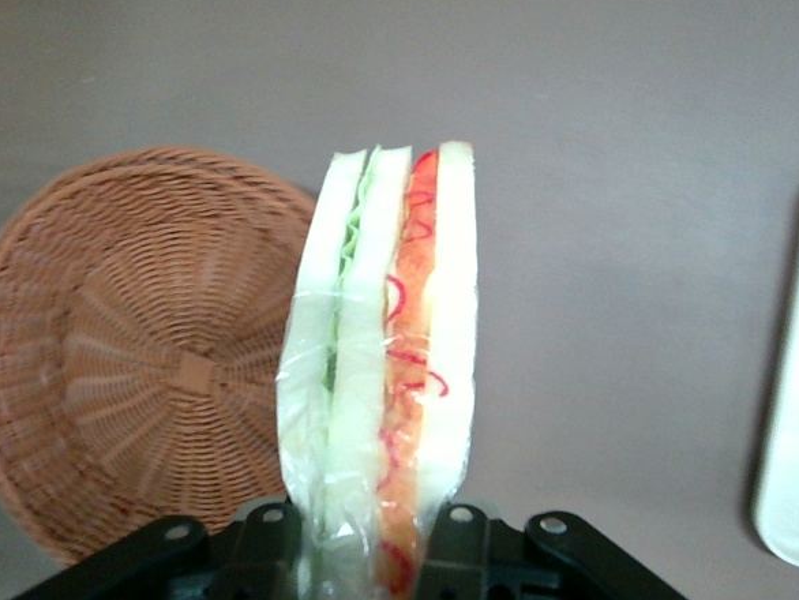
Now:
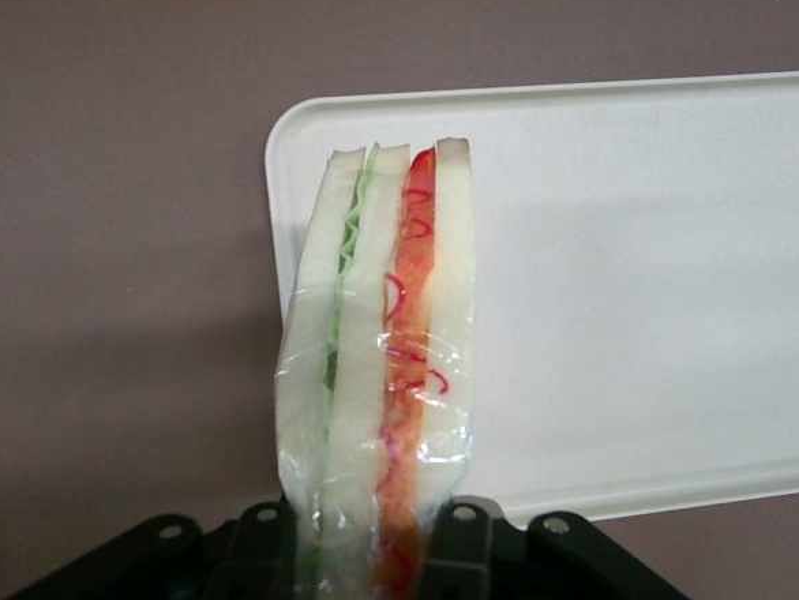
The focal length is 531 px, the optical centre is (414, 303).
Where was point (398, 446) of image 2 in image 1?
moved
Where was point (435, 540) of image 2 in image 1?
on the gripper
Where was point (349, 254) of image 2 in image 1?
moved
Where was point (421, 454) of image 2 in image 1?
moved
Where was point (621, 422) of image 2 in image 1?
out of view
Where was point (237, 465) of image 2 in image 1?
[696, 454]
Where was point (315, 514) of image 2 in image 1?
moved
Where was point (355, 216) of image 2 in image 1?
moved
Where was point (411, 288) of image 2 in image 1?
moved
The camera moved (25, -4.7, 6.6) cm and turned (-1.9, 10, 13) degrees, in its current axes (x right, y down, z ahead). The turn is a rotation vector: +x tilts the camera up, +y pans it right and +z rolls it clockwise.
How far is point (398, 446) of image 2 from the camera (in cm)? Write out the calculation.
Same point in image 1: it moved, so can't triangulate
Depth by eye: about 11.6 cm
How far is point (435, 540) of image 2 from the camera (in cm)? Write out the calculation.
Same point in image 1: it moves with the camera, so can't triangulate
Depth by eye: about 10.7 cm
